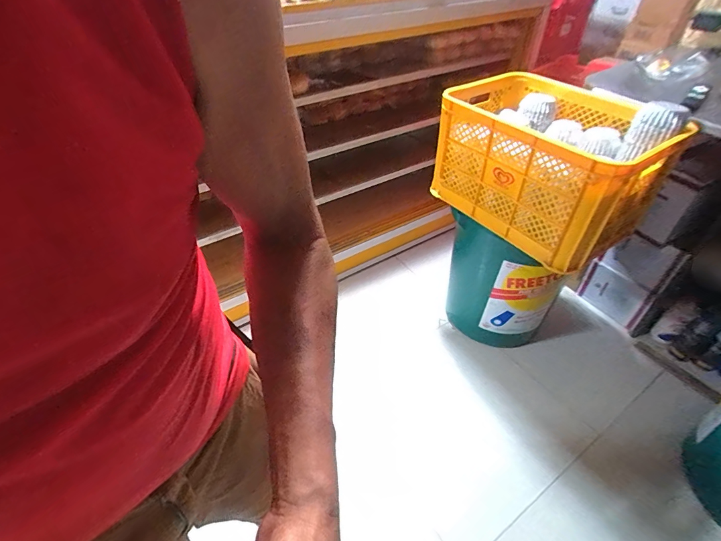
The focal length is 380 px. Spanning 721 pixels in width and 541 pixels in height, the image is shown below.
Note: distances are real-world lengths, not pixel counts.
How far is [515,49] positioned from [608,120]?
2.465 feet

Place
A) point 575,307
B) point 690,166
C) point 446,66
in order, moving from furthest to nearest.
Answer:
point 575,307 > point 446,66 > point 690,166

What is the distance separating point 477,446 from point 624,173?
836 mm

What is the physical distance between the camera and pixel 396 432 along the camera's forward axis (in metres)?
1.279

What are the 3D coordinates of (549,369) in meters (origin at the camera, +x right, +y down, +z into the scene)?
(0.658, 0.344, 1.333)

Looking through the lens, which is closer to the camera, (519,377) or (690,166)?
(690,166)

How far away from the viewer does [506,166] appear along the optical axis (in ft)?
3.027

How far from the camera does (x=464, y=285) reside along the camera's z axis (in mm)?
1398

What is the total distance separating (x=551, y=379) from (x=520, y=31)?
129.3 centimetres

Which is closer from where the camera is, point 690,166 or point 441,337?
point 690,166

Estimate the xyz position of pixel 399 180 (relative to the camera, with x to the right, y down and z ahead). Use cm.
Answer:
(16.9, -38.9, 165.4)

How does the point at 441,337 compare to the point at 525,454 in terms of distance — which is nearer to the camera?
the point at 525,454

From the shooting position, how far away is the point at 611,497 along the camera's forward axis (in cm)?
103.7

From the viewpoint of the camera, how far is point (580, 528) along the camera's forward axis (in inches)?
38.20

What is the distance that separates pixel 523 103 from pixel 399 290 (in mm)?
871

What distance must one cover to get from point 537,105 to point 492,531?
111.7 centimetres

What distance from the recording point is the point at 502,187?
96.5 cm

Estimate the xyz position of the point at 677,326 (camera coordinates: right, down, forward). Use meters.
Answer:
(1.082, 0.191, 1.311)

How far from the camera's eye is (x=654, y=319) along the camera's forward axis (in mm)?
1374

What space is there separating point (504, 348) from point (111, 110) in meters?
1.435

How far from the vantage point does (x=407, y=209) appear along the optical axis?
163.1cm

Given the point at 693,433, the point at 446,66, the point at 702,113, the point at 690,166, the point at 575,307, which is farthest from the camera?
the point at 575,307

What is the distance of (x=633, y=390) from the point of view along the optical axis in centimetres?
123.6
